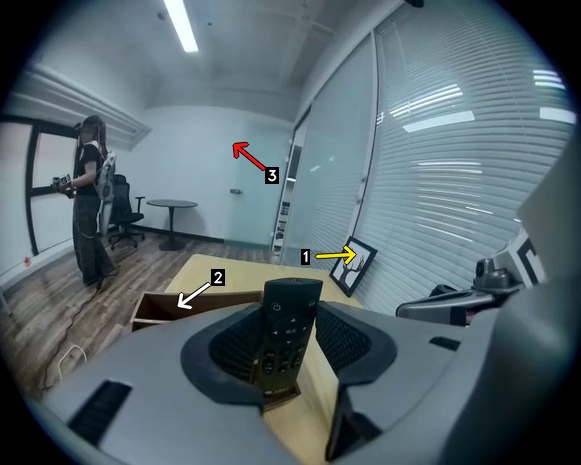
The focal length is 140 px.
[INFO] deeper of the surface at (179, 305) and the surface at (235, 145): surface at (235, 145)
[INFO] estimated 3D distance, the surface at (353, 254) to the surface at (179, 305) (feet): 2
